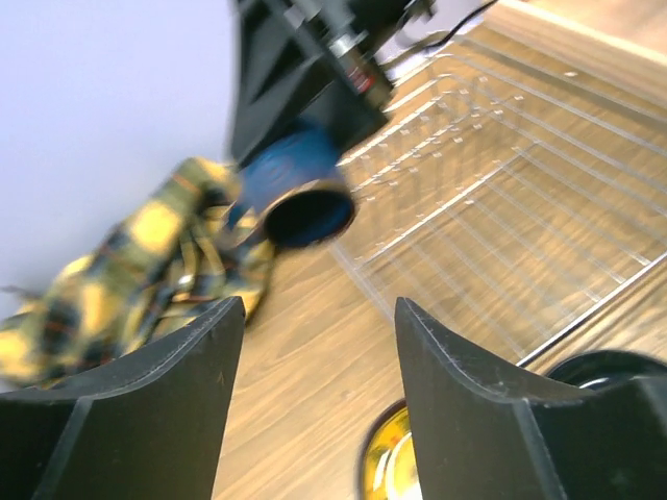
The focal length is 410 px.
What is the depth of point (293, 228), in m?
0.245
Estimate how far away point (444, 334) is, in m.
0.105
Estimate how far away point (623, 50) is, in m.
0.508
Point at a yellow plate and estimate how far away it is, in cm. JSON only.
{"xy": [388, 468], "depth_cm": 37.8}
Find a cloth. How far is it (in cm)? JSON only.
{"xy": [191, 250], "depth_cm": 52.7}
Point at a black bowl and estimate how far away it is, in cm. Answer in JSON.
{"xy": [596, 370], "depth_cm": 35.8}
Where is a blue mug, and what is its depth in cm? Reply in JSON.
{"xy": [295, 188], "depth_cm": 21.6}
